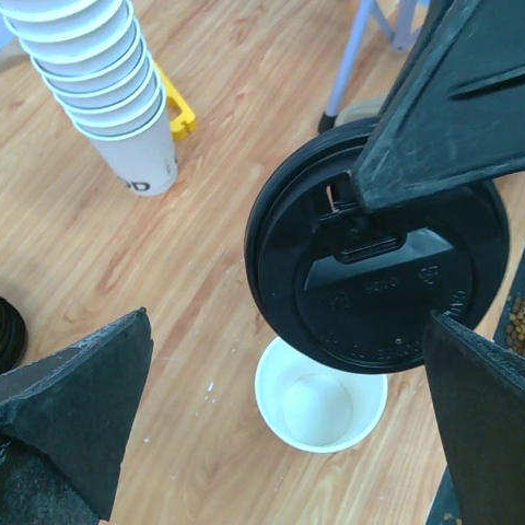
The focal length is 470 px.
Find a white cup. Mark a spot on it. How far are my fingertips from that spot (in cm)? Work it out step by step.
Where the fingertips would meet: at (287, 322), depth ≈ 14.9 cm
White cup: at (319, 404), depth ≈ 41.7 cm
Ahead = object depth - fingertip depth = 41.7 - 14.9 = 26.8 cm
Right of the fingertips ≈ 2.6 cm
Down from the fingertips ≈ 10.3 cm
Distance = √(ahead² + right² + down²) = √(26.8² + 2.6² + 10.3²) = 28.8 cm
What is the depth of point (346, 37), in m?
0.627
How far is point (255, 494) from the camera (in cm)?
38.9
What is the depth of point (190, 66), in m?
0.609
